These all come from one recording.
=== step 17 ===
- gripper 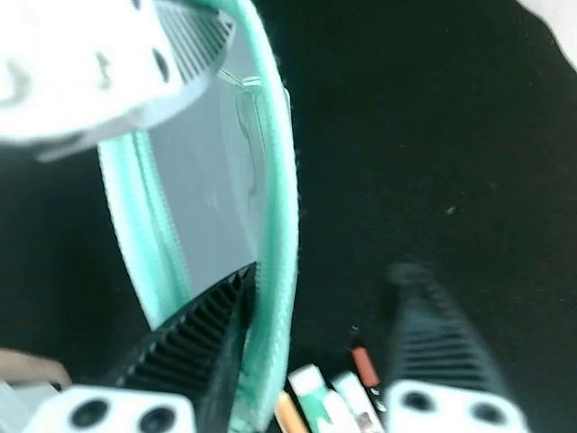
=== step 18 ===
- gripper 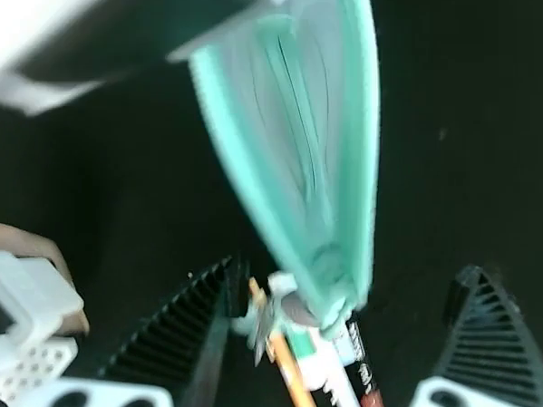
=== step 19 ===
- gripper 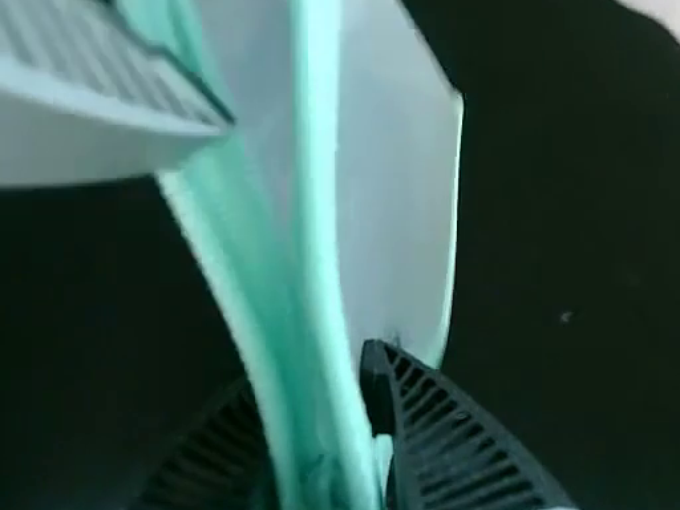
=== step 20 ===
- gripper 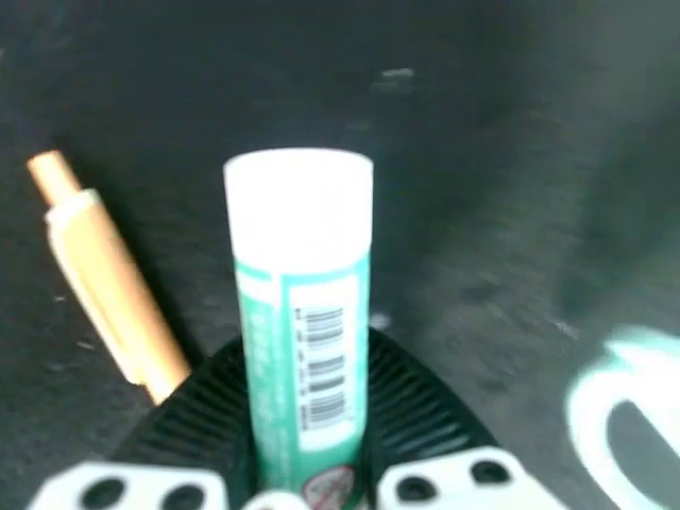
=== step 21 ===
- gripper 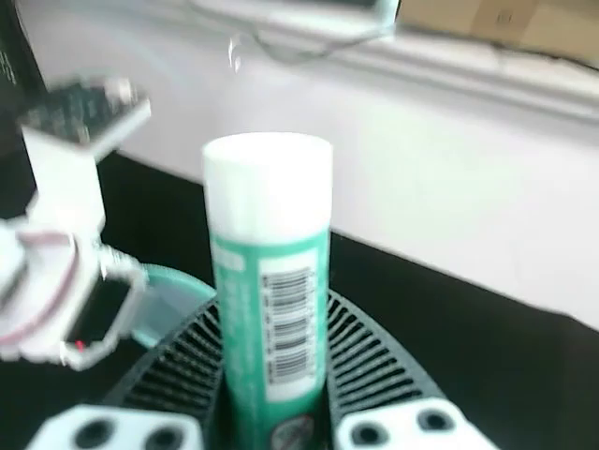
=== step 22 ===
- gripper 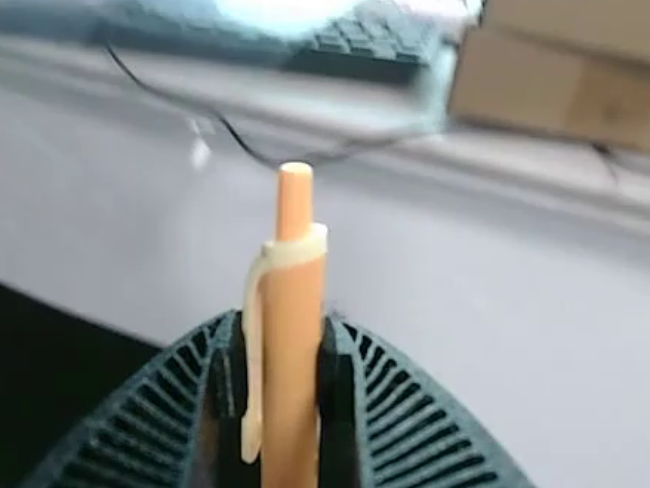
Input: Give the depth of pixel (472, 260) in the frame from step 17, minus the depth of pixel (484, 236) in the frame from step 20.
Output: 19.0 cm.
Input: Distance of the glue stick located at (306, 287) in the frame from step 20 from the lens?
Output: Roughly 7.7 cm.
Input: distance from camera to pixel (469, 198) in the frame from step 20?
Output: Roughly 15.6 cm.
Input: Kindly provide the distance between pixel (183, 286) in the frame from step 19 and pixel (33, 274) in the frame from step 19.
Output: Roughly 7.7 cm.
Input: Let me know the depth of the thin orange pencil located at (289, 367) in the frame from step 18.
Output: Roughly 30.6 cm.
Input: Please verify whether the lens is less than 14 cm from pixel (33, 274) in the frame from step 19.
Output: No.
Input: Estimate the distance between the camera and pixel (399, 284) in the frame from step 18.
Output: Roughly 34.1 cm.
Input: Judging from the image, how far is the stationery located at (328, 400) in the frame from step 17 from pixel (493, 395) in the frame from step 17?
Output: Roughly 23.6 cm.
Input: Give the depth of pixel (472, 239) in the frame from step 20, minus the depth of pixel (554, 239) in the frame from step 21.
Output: -28.2 cm.
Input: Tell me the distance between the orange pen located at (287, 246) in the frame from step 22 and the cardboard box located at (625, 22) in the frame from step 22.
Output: Roughly 22.2 cm.
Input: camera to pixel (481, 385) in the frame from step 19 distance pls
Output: Roughly 30.4 cm.
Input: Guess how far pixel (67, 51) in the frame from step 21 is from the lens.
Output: Roughly 62.0 cm.
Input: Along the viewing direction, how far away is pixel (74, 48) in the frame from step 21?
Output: Roughly 61.0 cm.
